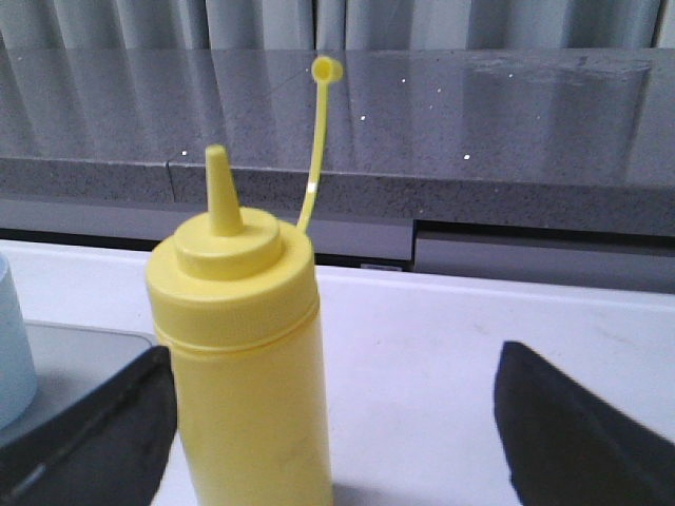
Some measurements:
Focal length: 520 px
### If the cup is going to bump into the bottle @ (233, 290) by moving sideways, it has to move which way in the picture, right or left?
right

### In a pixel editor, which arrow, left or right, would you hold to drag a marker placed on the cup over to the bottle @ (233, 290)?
right

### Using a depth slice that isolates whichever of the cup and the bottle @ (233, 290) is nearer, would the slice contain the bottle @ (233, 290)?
yes

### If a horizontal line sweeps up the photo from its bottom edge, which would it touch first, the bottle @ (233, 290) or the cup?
the cup

